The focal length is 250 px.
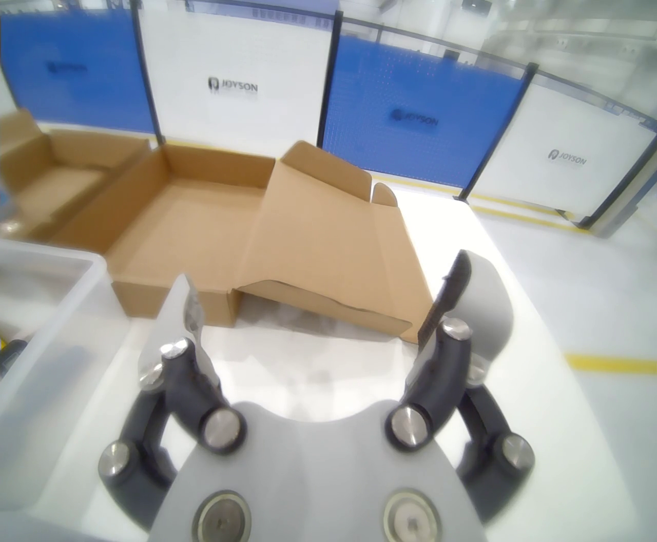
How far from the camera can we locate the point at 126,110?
6.998ft

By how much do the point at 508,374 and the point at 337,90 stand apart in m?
2.22

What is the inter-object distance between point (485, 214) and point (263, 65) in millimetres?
2432

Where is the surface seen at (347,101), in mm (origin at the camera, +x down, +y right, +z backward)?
(-1306, 215, -1963)

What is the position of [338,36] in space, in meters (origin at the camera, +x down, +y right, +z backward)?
(-1.624, 0.126, -1.684)

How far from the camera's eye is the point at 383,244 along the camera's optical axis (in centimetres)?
42.5

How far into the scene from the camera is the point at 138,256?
13.37 inches

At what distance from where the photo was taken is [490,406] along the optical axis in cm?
7.1

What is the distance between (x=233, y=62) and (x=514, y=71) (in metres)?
2.19

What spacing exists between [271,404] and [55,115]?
11.648 feet

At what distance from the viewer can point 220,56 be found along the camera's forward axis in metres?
1.82

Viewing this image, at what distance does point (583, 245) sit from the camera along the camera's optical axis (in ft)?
7.78

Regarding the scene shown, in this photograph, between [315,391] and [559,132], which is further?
[559,132]

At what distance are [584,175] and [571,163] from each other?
0.854 ft

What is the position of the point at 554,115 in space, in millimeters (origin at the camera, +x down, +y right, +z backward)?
(-1277, 2024, -1946)

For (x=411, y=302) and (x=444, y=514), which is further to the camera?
(x=411, y=302)

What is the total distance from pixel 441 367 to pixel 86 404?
30.6 cm

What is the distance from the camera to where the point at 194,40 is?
1761 millimetres

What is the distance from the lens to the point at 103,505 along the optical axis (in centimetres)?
16.8

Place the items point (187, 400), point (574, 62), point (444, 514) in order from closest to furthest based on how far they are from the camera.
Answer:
point (444, 514), point (187, 400), point (574, 62)

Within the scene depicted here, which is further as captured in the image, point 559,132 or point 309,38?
point 559,132

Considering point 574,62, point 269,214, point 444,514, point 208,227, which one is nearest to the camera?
point 444,514

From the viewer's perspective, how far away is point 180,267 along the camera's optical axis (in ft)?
1.11
